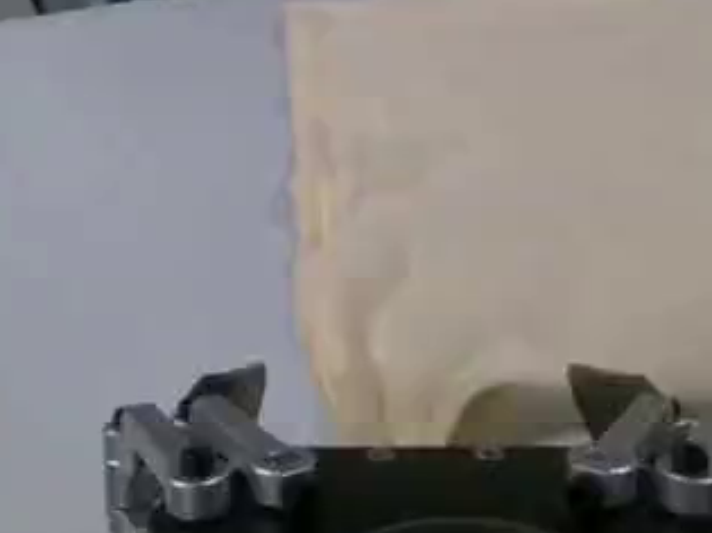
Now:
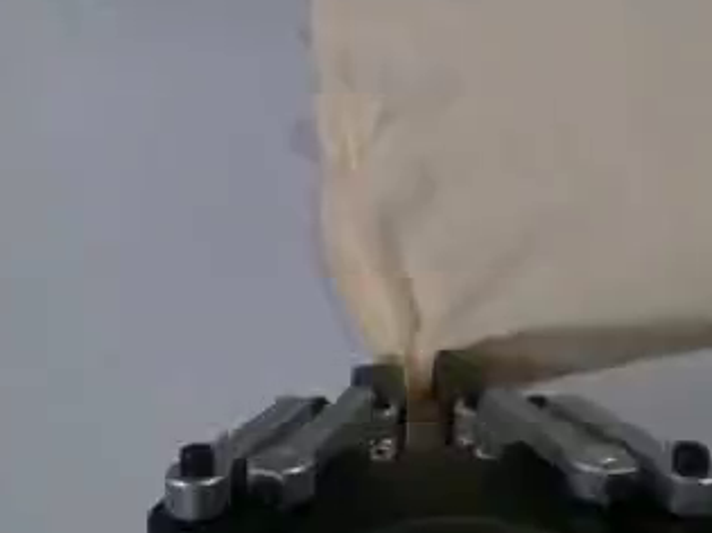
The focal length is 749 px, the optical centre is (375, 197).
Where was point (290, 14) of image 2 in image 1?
[273, 84]
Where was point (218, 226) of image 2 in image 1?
[197, 299]
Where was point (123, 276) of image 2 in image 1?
[104, 348]
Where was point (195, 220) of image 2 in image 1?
[176, 292]
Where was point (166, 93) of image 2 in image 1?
[150, 162]
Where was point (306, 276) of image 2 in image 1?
[281, 351]
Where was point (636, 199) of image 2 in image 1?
[595, 278]
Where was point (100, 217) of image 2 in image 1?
[84, 288]
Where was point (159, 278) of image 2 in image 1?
[139, 351]
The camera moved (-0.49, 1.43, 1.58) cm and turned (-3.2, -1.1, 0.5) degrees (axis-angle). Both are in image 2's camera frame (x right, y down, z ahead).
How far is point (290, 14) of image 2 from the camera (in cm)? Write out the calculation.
Match in image 1: (273, 84)
Lens distortion: small
Corrected for the turn = (273, 84) rotated by (3.2, 1.1, -0.5) degrees = (285, 42)
Shift in y = 42 - 14 = 28 px
Pixels from centre = 42 - 197 = -155 px
Depth = (focal length * move down - pixels from centre * move ahead) / shift = (749 * 1.43 - (-155) * 1.58) / 28 = (1071.07 - (-244.9)) / 28 = 1315.97 / 28 = 47.0 cm
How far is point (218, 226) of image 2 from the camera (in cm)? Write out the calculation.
Match in image 1: (197, 299)
Lens distortion: small
Corrected for the turn = (197, 299) rotated by (3.2, 1.1, -0.5) degrees = (214, 258)
Shift in y = 258 - 226 = 32 px
Pixels from centre = 258 - 197 = 61 px
Depth = (focal length * move down - pixels from centre * move ahead) / shift = (749 * 1.43 - 61 * 1.58) / 32 = (1071.07 - 96.38) / 32 = 974.69 / 32 = 30.5 cm
